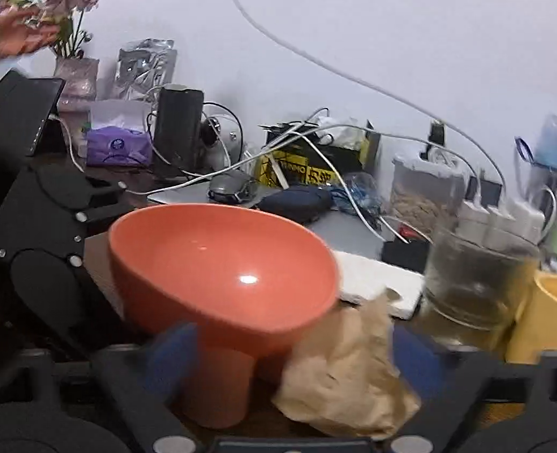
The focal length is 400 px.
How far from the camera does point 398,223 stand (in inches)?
25.08

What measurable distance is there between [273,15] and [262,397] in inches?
31.41

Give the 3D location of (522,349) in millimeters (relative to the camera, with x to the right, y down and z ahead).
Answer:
(186, 93, 249)

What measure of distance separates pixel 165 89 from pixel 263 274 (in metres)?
0.56

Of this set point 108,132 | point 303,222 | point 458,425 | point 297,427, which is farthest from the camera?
point 108,132

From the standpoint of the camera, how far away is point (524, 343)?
0.815 feet

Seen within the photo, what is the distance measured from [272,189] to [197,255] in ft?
1.45

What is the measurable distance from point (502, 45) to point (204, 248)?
26.63 inches

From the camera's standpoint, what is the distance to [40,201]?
0.22m

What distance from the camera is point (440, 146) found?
25.44 inches

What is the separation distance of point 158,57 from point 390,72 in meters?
0.59

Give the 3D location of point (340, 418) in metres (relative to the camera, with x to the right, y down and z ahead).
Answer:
(0.032, 0.100, 0.188)

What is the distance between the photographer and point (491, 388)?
0.07 m

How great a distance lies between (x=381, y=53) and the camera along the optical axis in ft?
2.34

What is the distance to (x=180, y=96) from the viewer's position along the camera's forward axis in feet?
2.32

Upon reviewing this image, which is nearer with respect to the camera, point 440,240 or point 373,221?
point 440,240

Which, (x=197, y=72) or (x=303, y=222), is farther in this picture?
(x=197, y=72)

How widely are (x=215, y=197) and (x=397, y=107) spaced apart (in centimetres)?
40.9

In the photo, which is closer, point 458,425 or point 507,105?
point 458,425

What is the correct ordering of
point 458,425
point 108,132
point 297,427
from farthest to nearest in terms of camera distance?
point 108,132 → point 297,427 → point 458,425

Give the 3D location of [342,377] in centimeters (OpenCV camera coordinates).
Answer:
(3.4, 8.2, 20.1)

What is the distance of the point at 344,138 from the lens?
716mm

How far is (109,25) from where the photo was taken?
0.98 m
